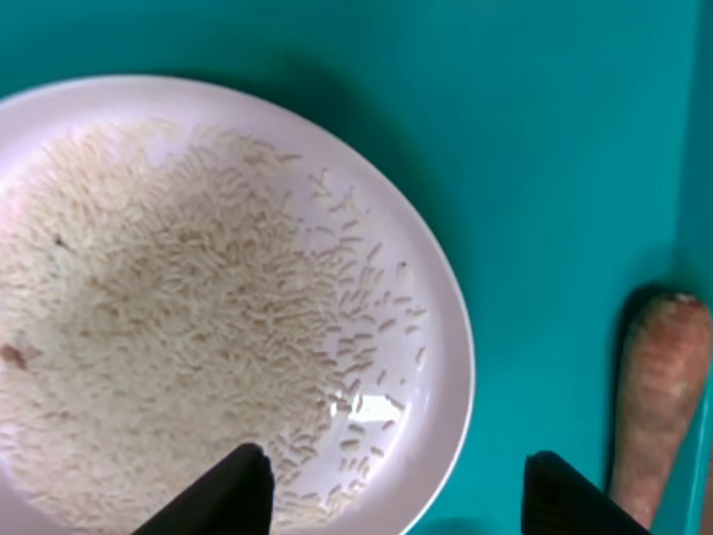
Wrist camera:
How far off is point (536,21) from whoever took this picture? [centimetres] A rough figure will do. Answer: 16 cm, roughly.
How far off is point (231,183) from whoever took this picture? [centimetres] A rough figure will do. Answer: 18 cm, roughly.
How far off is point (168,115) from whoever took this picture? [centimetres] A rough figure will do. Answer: 17 cm, roughly.
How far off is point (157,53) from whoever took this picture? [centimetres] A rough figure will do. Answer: 17 cm, roughly.
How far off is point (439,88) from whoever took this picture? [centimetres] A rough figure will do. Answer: 17 cm, roughly.
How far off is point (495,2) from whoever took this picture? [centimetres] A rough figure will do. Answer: 16 cm, roughly.
